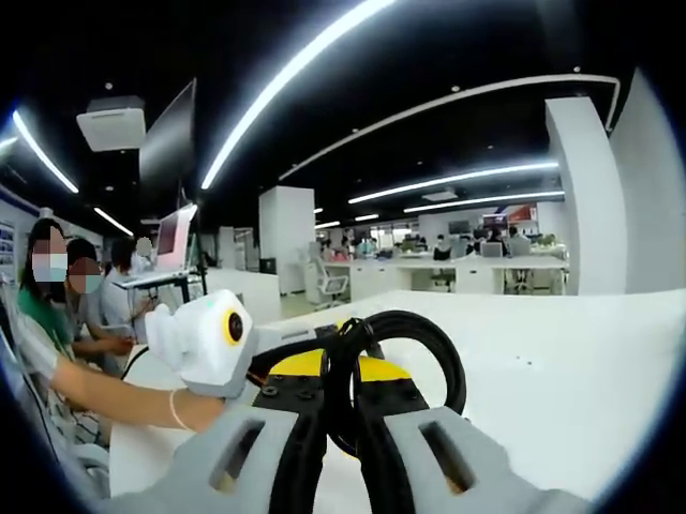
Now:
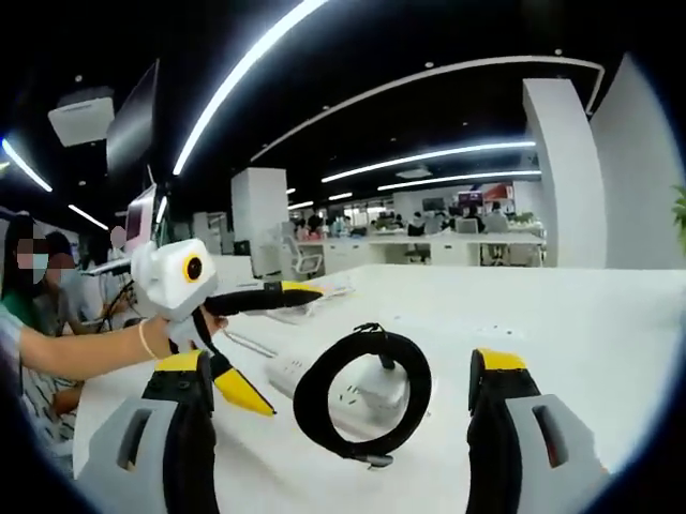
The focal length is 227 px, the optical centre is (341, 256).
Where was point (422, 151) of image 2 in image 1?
[448, 174]
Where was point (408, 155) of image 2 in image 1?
[434, 178]
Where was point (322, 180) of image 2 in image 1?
[349, 201]
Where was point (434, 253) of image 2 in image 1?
[459, 277]
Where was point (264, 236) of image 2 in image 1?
[290, 254]
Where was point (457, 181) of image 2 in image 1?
[482, 203]
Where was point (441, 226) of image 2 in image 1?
[466, 250]
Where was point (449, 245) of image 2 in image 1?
[474, 270]
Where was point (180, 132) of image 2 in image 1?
[210, 147]
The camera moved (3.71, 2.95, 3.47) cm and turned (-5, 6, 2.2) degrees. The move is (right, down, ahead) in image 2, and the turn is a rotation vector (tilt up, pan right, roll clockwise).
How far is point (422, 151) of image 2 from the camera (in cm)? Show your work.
Same point in image 1: (448, 174)
Lens distortion: too large to triangulate
Depth ≈ 414.4 cm
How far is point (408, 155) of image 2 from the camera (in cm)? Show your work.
Same point in image 1: (434, 178)
Lens distortion: too large to triangulate
Depth ≈ 432.1 cm
